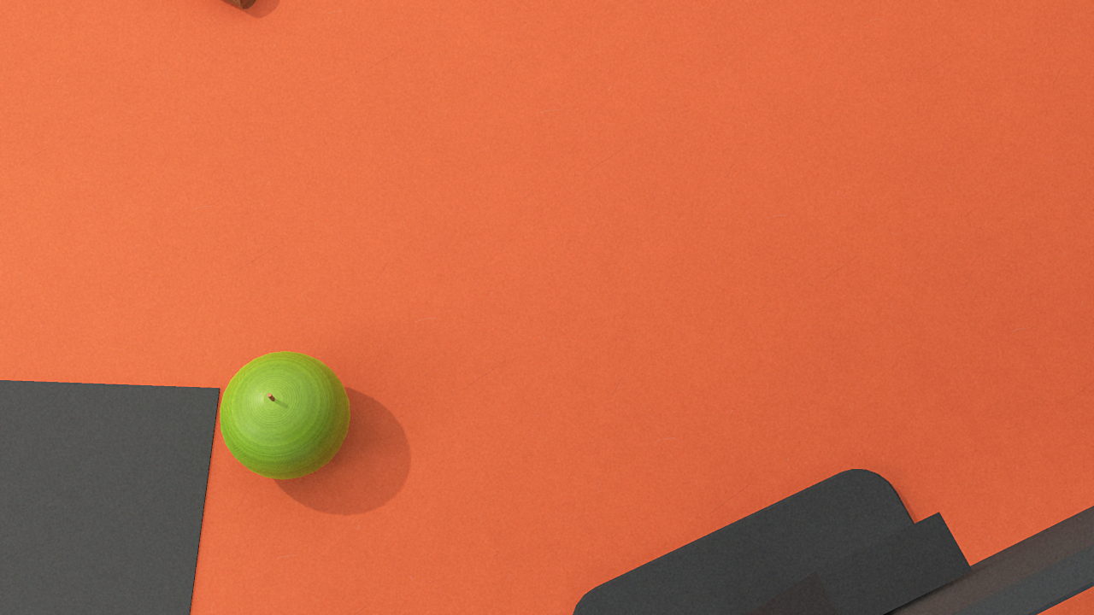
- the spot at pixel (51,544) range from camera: 74.7 centimetres
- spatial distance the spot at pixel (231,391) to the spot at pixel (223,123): 22.3 centimetres
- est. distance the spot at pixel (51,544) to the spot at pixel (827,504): 47.8 centimetres
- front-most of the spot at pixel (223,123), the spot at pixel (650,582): The spot at pixel (650,582)
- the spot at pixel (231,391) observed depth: 71.8 centimetres
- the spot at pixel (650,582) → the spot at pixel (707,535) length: 4.5 centimetres
